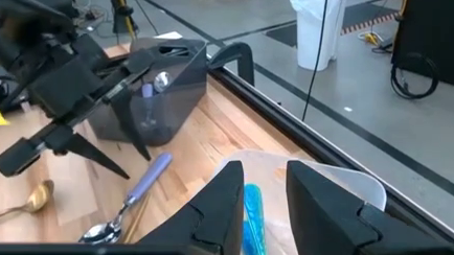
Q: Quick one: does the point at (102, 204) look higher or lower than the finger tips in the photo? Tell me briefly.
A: The point at (102, 204) is lower in the photo.
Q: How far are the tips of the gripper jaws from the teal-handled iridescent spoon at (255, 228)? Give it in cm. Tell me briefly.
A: About 21 cm straight-line.
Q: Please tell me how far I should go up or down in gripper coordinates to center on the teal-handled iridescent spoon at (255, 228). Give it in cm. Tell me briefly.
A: It's 14 cm down in the gripper's frame.
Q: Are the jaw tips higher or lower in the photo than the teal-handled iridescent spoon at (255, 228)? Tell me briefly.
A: In the photo, the jaw tips appear higher than the teal-handled iridescent spoon at (255, 228).
